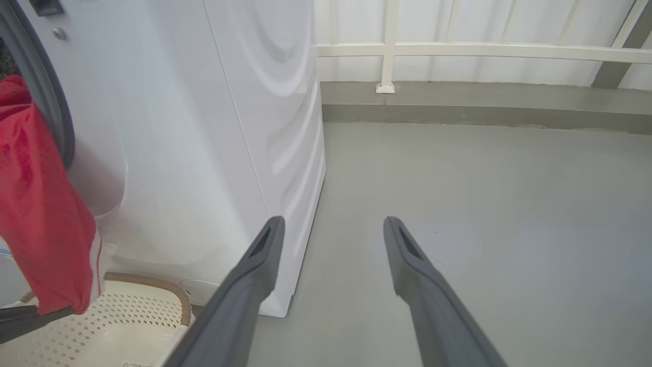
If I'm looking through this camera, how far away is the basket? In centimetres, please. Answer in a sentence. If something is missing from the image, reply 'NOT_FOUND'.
The basket has a depth from the camera of 32.8 cm.
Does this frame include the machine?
Yep.
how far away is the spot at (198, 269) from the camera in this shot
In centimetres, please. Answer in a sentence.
The spot at (198, 269) has a depth from the camera of 32.0 cm.
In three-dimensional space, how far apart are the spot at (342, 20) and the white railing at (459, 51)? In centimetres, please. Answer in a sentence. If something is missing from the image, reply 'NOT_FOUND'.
The estimated distance from the white railing at (459, 51) to the spot at (342, 20) is 42.0 cm.
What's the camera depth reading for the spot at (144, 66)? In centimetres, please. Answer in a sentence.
The image puts the spot at (144, 66) at a depth of 15.1 cm.
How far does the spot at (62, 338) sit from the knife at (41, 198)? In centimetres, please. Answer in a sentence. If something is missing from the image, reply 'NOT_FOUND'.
NOT_FOUND
